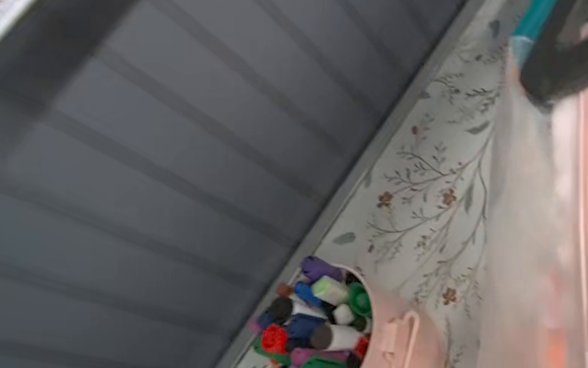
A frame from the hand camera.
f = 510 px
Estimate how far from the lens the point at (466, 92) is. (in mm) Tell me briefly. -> The distance from the camera to the point at (466, 92) is 513 mm.
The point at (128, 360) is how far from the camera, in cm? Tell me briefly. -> The point at (128, 360) is at a depth of 56.1 cm.
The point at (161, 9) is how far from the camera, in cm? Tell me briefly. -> The point at (161, 9) is at a depth of 43.2 cm.
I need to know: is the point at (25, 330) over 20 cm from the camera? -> yes
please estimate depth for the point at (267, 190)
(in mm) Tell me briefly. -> The depth of the point at (267, 190) is 561 mm.
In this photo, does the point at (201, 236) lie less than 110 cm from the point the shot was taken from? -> yes
